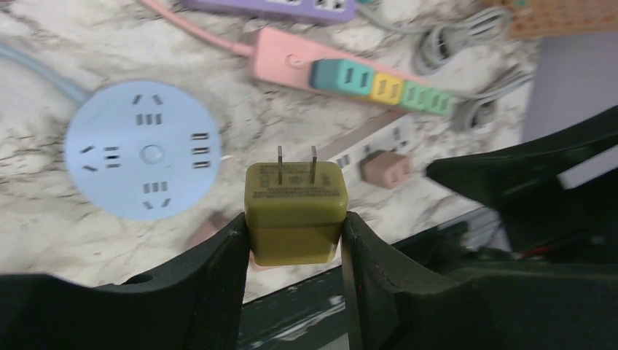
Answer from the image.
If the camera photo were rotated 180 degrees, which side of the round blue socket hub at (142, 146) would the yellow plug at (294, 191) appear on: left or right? left
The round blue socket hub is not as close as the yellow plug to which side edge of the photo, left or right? right
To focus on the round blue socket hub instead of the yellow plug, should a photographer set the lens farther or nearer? farther
